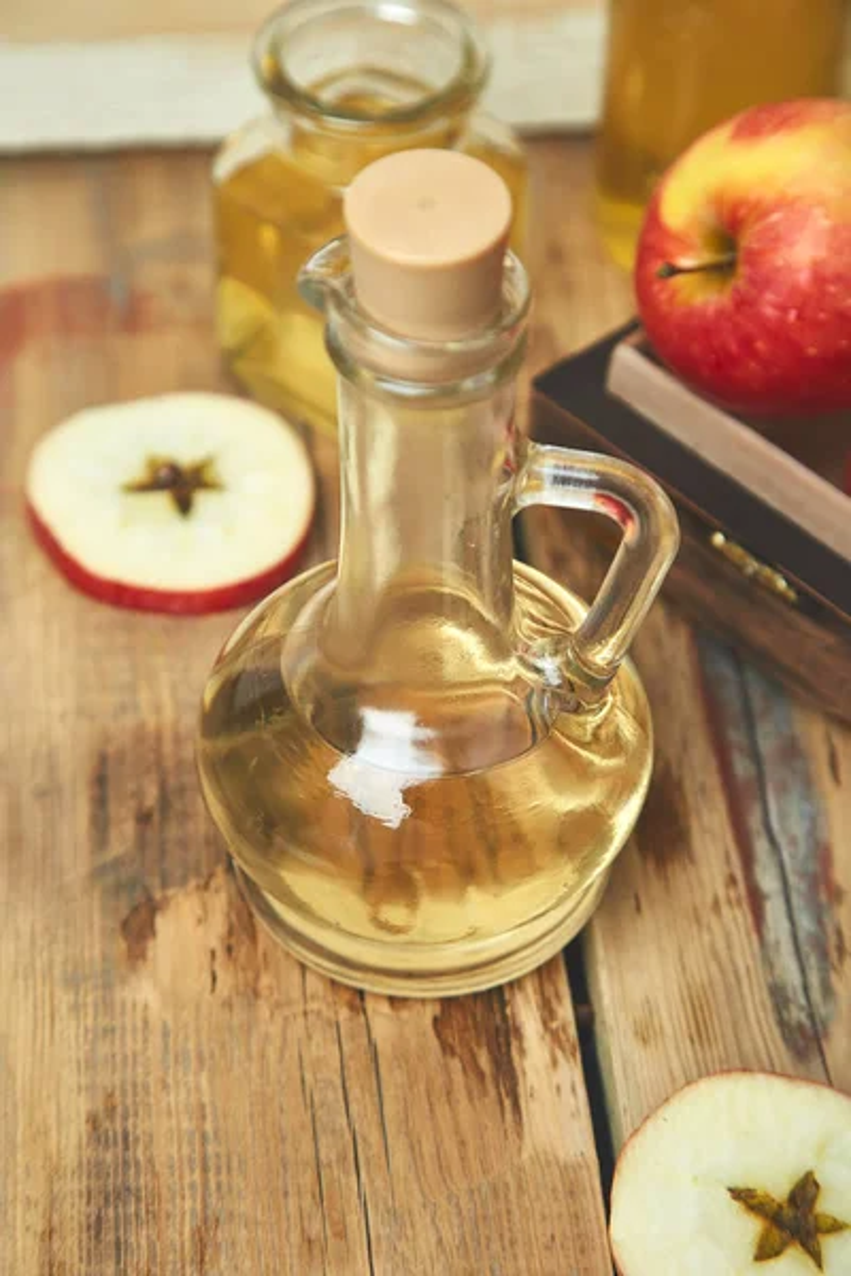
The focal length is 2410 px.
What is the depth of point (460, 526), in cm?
43.6
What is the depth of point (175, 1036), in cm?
49.6
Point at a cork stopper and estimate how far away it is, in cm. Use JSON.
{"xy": [428, 243], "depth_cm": 39.3}
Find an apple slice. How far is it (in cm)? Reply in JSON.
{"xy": [173, 502], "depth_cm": 58.6}
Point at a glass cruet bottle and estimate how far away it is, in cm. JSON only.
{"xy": [428, 630], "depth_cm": 45.5}
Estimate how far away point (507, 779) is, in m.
0.464
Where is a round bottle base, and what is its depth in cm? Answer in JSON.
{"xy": [452, 958], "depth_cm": 48.2}
